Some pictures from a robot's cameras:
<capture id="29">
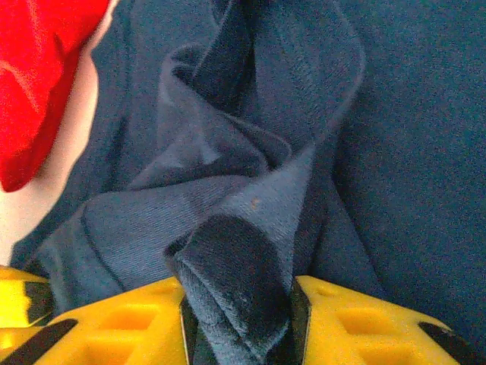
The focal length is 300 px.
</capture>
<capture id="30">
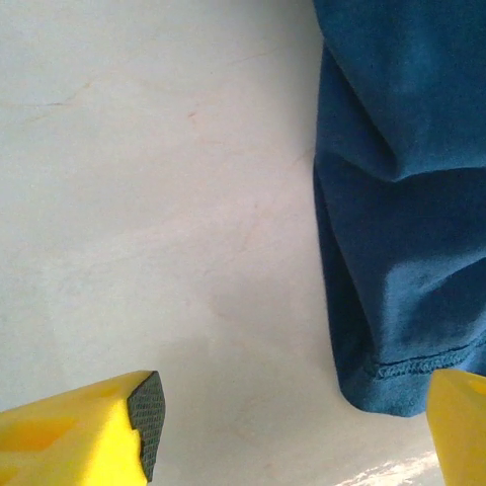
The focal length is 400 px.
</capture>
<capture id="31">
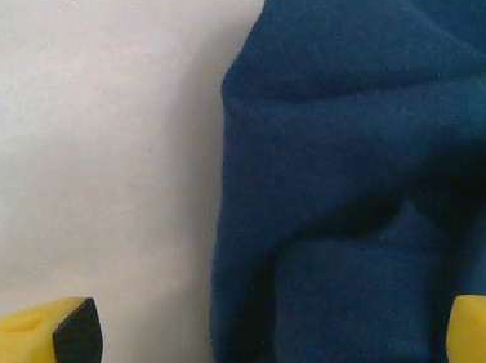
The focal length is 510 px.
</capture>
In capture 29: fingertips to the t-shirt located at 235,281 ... left by 0.3 centimeters; up by 1.8 centimeters; back by 1.5 centimeters
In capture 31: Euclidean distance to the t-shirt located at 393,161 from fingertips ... 5.4 centimeters
